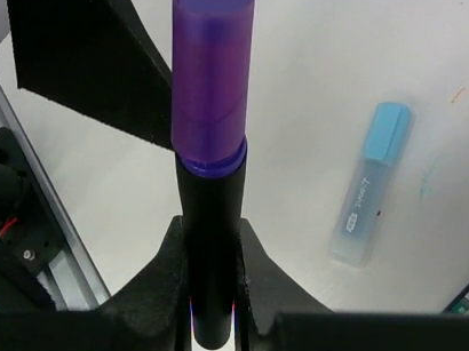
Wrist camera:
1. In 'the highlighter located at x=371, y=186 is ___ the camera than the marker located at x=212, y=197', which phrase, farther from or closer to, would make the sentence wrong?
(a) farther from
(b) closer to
(b) closer to
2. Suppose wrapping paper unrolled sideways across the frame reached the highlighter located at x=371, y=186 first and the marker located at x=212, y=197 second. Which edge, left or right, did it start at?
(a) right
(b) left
(a) right
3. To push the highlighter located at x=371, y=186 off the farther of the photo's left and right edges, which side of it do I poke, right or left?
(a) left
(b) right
(b) right
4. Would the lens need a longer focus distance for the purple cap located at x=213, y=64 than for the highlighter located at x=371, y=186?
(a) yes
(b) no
(b) no
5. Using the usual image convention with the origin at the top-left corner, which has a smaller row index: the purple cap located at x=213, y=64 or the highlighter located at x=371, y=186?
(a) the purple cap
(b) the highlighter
(a) the purple cap
